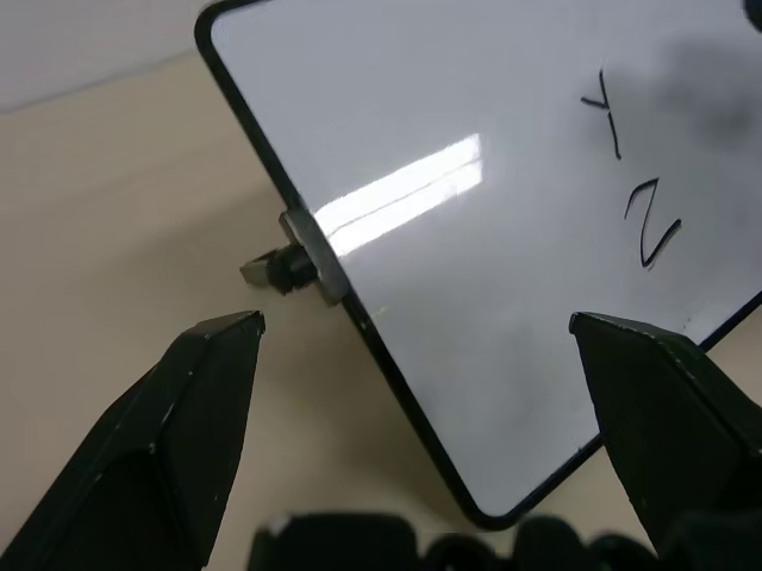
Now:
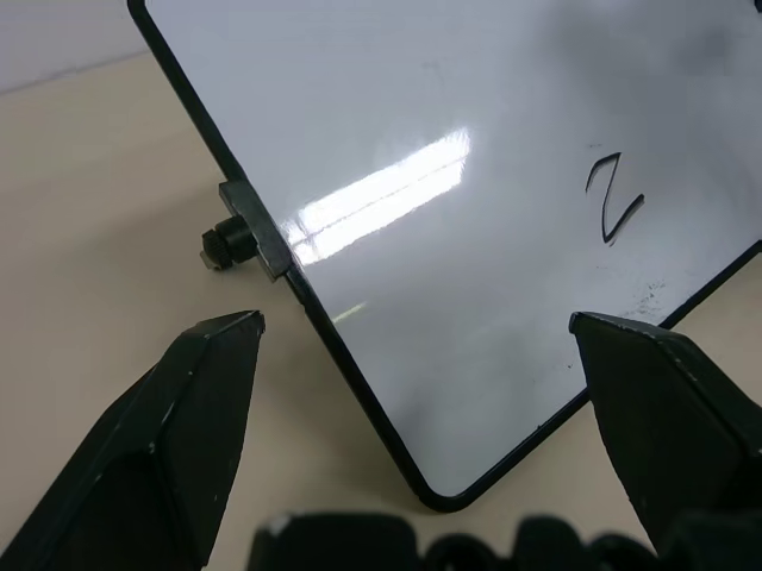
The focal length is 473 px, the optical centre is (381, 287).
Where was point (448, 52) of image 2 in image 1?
[494, 80]
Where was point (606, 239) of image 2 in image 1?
[645, 263]
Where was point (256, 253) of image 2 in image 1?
[315, 279]
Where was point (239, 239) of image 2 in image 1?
[301, 267]
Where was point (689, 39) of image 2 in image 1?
[725, 65]
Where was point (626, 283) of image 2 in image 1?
[664, 307]
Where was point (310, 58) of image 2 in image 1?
[363, 87]
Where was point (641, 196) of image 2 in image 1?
[678, 221]
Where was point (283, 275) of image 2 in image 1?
[339, 299]
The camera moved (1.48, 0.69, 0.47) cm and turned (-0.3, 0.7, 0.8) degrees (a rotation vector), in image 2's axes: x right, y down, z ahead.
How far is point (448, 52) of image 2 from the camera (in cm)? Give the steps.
Match in image 1: (494, 80)
Lens distortion: small
Without the rotation = (494, 80) rotated by (0.3, -0.7, -0.8) degrees = (485, 76)
Shift in x = 485 − 448 = 37 px
Pixels from centre = 485 − 381 = 104 px
Depth = (focal length × move right − pixels from centre × move ahead) ÷ shift = (473 × 1.48 − 104 × 0.47) ÷ 37 = (700.04 − 48.88) ÷ 37 = 651.16 ÷ 37 = 17.6 cm
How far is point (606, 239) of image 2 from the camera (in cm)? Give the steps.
Match in image 1: (645, 263)
Lens distortion: small
Without the rotation = (645, 263) rotated by (0.3, -0.7, -0.8) degrees = (637, 257)
Shift in x = 637 − 606 = 31 px
Pixels from centre = 637 − 381 = 256 px
Depth = (focal length × move right − pixels from centre × move ahead) ÷ shift = (473 × 1.48 − 256 × 0.47) ÷ 31 = (700.04 − 120.32) ÷ 31 = 579.72 ÷ 31 = 18.7 cm
